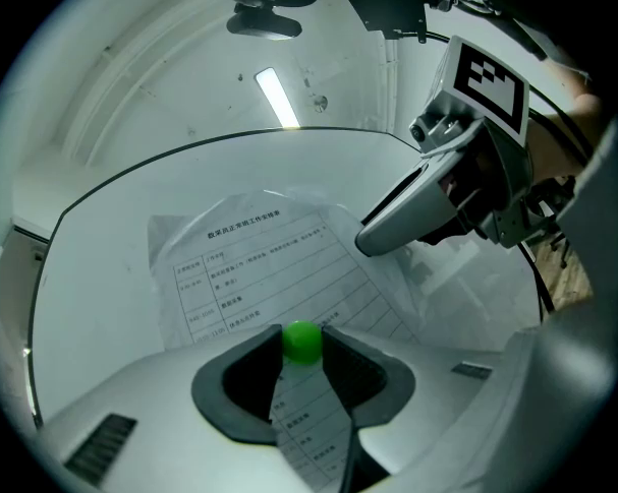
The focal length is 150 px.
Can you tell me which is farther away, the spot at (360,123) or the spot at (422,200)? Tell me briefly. Probably the spot at (360,123).
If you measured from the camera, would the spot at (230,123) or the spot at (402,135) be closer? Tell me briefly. Looks like the spot at (230,123).
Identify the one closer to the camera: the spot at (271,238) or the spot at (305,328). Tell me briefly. The spot at (305,328) is in front.
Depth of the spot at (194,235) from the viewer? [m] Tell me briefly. Roughly 0.124 m.
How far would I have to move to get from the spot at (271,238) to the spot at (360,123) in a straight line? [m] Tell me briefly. Around 3.540 m.
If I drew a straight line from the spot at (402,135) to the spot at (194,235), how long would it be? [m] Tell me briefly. Around 3.805 m, point to point.
